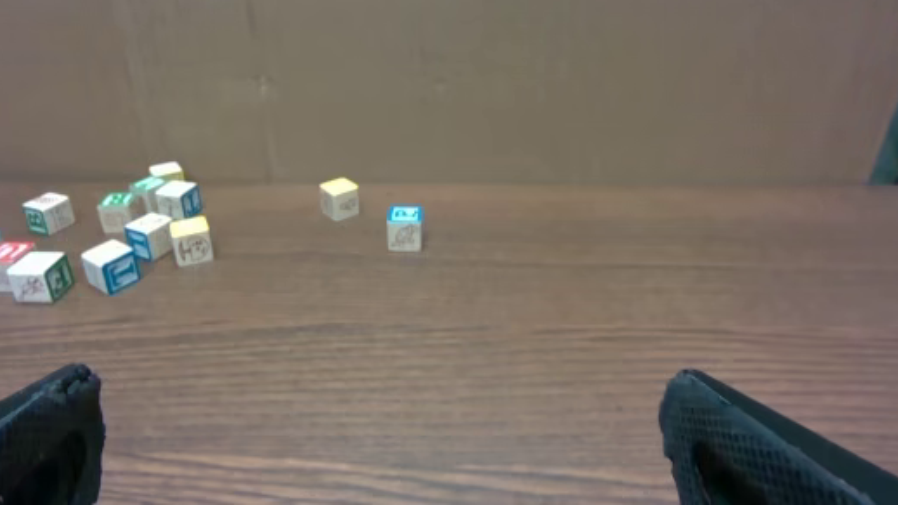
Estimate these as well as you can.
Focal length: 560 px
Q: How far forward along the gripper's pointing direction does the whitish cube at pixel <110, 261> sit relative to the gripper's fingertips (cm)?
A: Looks like 31.4 centimeters.
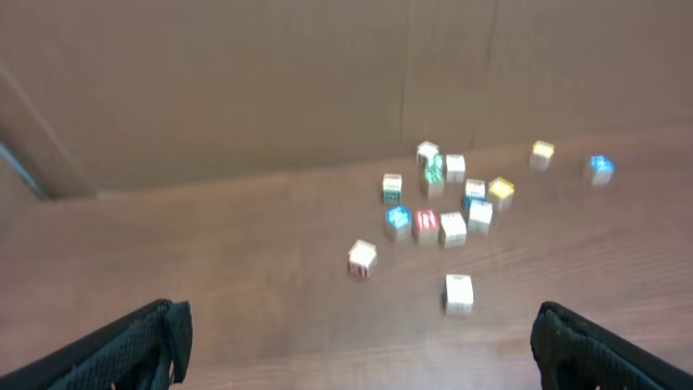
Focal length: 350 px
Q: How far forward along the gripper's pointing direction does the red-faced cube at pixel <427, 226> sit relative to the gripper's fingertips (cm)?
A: Looks like 37.6 centimeters.
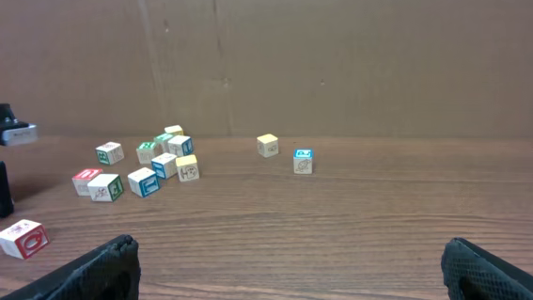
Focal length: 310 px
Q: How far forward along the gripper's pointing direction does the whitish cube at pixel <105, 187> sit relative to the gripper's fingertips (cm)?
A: Looks like 29.2 centimeters.
